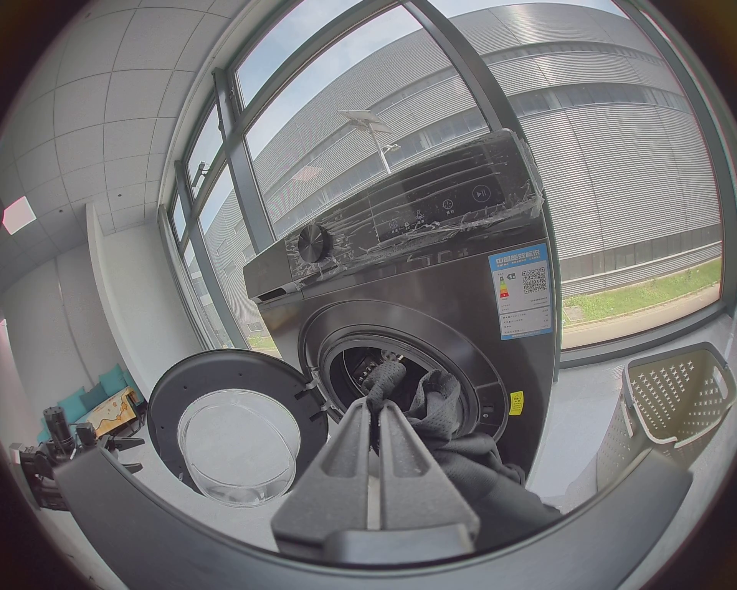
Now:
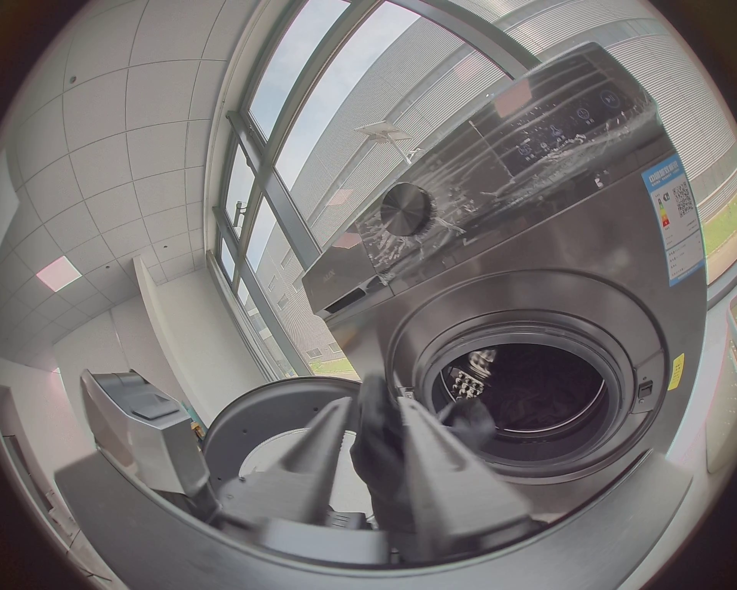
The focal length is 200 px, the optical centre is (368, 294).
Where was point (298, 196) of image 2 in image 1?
[261, 168]
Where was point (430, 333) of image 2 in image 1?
[327, 330]
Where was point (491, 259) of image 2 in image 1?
[363, 291]
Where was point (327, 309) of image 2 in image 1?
[259, 297]
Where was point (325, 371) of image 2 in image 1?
[263, 346]
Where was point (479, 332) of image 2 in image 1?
[358, 336]
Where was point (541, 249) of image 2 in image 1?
[394, 292]
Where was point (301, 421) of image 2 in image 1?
[231, 383]
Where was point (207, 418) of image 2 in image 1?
[141, 383]
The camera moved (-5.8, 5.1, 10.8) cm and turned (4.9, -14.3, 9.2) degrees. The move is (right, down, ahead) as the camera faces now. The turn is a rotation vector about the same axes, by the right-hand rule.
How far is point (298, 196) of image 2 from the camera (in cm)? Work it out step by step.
Same point in image 1: (261, 168)
Lens distortion: too large to triangulate
Depth by eye ≈ 136.0 cm
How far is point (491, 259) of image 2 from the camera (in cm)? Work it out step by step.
Same point in image 1: (363, 291)
Lens distortion: too large to triangulate
Depth by eye ≈ 18.2 cm
